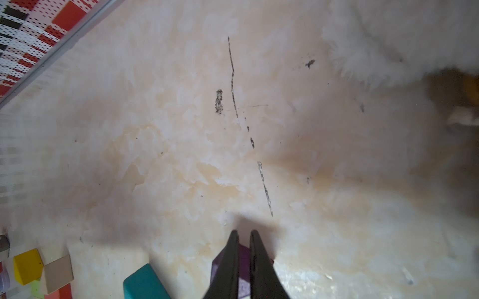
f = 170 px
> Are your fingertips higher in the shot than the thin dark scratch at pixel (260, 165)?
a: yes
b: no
b
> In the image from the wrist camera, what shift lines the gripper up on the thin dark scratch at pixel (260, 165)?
right: 0.6 in, up: 0.5 in
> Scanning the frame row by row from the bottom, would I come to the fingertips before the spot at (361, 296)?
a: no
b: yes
a
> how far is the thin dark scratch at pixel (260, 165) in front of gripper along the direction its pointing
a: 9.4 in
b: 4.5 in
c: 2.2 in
c
